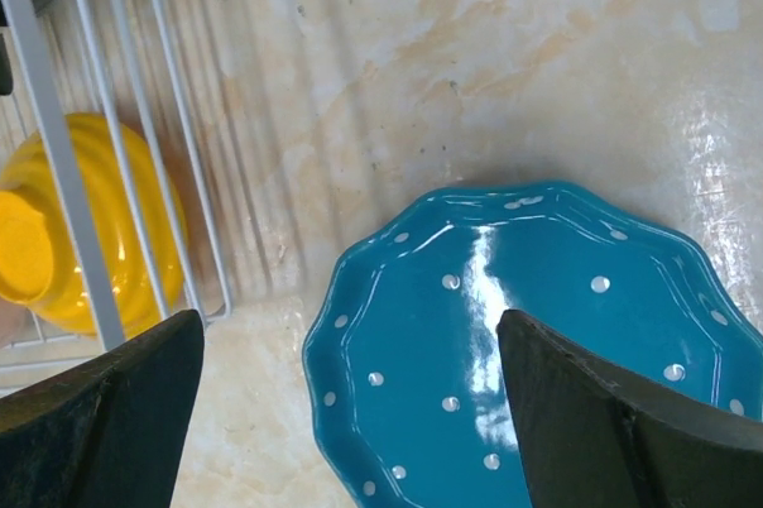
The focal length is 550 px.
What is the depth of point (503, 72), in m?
0.24
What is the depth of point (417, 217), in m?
0.24
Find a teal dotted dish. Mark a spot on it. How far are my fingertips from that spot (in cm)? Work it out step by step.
Where the fingertips would meet: at (350, 319), depth ≈ 14.9 cm
Teal dotted dish: at (533, 249), depth ≈ 23.6 cm
Ahead = object depth - fingertip depth = 23.6 - 14.9 = 8.7 cm
Right of the fingertips ≈ 7.6 cm
Down from the fingertips ≈ -1.8 cm
Total distance = √(ahead² + right² + down²) = √(8.7² + 7.6² + (-1.8)²) = 11.7 cm
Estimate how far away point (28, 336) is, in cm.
37.3
